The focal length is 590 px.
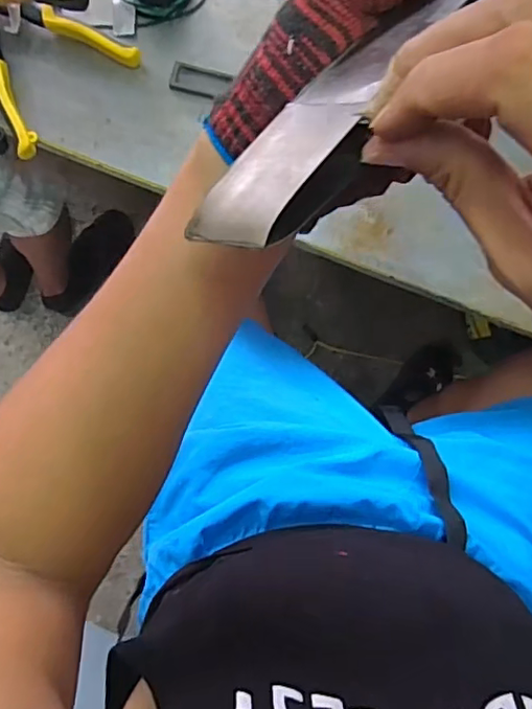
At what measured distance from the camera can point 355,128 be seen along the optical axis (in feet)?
0.60

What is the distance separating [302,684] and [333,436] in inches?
9.78

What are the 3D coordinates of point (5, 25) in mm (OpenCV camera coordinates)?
(-265, -336, 592)

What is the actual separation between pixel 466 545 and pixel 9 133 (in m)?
0.57

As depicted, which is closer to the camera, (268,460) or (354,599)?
(354,599)

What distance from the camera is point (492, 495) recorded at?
0.54 m

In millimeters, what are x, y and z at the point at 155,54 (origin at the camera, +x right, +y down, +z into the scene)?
(-117, -318, 613)

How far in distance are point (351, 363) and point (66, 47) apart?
91.6cm

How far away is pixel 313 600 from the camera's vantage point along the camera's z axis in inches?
14.44

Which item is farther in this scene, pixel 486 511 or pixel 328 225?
pixel 328 225

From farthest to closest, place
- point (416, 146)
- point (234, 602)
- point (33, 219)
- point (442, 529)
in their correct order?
point (33, 219) → point (442, 529) → point (234, 602) → point (416, 146)

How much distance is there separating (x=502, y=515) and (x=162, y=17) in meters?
0.60

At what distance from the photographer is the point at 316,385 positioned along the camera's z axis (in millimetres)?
624

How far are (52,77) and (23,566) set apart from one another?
1.716 feet

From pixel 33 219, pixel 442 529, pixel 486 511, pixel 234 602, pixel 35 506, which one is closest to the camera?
pixel 35 506

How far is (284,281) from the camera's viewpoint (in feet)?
4.15

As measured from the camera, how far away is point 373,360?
135.2 centimetres

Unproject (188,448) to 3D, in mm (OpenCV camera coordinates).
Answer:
(-67, 81, 520)

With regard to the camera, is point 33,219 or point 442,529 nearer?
point 442,529

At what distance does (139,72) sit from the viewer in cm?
60.9

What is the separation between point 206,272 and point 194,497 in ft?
0.92

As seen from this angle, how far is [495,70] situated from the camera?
135 millimetres

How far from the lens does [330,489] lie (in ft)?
1.53
